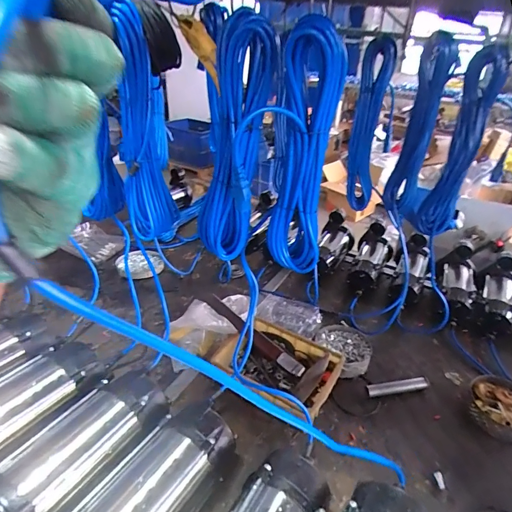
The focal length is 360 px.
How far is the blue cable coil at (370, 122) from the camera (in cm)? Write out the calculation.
Edge pixels: (384, 33), (351, 208)
Actual span ≈ 37.8 cm
Apparent span = √((384 - 351)² + (208 - 33)²) = 178 px
Depth = focal length · actual span / apparent span = 360 · 37.8 / 178 = 76.4 cm
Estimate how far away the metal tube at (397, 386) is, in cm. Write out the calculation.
Edge pixels: (367, 392), (428, 382)
Actual span ≈ 13.9 cm
Apparent span = √((428 - 367)² + (392 - 382)²) = 62 px
Depth = focal length · actual span / apparent span = 360 · 13.9 / 62 = 80.7 cm
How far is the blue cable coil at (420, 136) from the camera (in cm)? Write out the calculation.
Edge pixels: (450, 33), (399, 214)
Actual span ≈ 39.1 cm
Apparent span = √((450 - 399)² + (214 - 33)²) = 188 px
Depth = focal length · actual span / apparent span = 360 · 39.1 / 188 = 74.9 cm
